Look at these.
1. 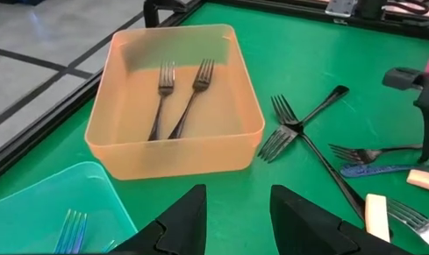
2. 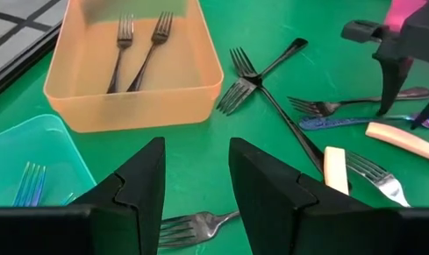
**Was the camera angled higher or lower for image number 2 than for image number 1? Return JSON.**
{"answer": "lower"}

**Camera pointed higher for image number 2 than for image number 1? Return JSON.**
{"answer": "no"}

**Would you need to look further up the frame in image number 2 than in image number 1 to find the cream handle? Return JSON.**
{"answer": "yes"}

